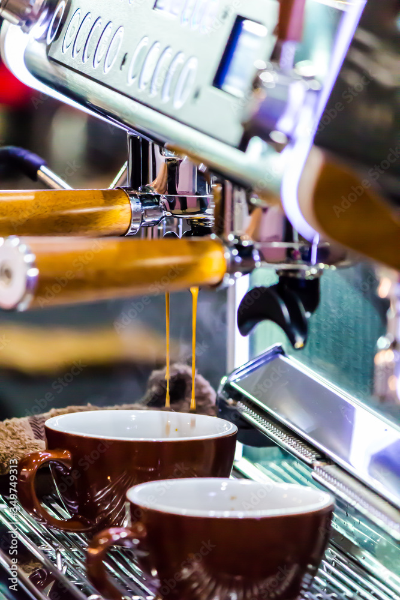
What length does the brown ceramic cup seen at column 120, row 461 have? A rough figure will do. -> 5 in end to end.
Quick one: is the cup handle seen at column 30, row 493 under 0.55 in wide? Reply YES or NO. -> NO
